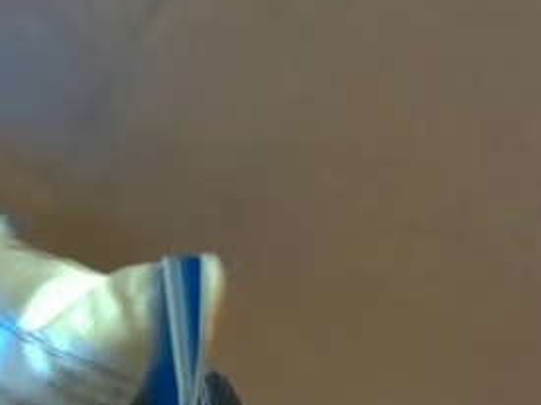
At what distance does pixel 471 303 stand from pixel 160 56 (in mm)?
197

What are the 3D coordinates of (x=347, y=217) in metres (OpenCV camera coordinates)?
(0.035, 0.007, 0.314)

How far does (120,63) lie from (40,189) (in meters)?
0.107

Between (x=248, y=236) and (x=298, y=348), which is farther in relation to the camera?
(x=298, y=348)

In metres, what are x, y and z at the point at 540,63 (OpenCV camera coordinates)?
(0.097, -0.051, 0.244)

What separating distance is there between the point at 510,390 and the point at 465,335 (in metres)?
0.052

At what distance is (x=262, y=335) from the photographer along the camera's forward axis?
1.292 feet

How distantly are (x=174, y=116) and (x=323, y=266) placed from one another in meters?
0.113

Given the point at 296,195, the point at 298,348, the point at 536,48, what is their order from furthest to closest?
the point at 298,348 > the point at 296,195 > the point at 536,48

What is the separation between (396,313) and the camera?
1.163 feet

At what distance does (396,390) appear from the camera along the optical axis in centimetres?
40.3

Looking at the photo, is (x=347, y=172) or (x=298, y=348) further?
(x=298, y=348)

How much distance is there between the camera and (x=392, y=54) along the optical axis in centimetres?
25.1

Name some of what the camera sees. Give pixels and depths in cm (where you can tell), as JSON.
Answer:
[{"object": "brown wall", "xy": [445, 77], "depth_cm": 25.4}, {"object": "packet", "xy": [42, 392]}]

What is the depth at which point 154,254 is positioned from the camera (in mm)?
363

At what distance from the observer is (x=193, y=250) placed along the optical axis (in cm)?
35.4

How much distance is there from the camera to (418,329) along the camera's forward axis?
1.180 ft

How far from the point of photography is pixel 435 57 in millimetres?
249
